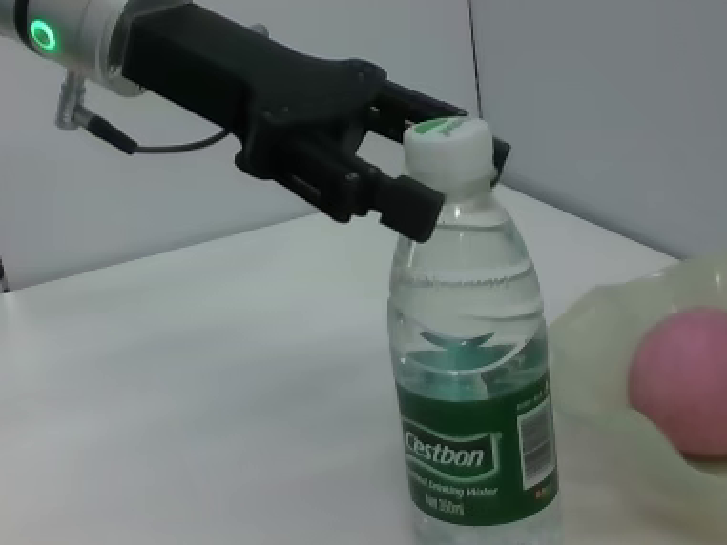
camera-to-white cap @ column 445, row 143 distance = 41 cm.
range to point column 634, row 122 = 76 cm.
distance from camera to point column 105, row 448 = 61 cm.
